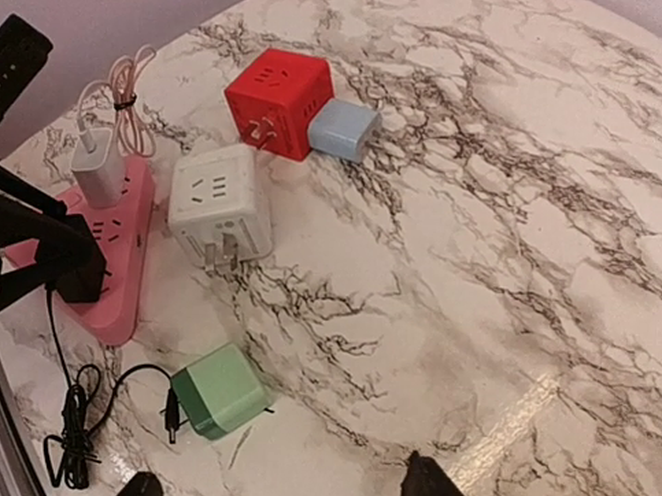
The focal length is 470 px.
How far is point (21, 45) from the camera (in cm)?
17.4
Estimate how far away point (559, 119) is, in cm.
32.9
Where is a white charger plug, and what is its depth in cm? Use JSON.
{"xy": [219, 208], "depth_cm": 27.9}
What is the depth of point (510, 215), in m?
0.30
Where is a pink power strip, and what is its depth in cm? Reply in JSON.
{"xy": [119, 226], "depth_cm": 32.7}
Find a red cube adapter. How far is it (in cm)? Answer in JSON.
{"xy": [274, 99], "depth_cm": 31.9}
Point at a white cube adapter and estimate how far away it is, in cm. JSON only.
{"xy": [97, 162], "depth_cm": 30.6}
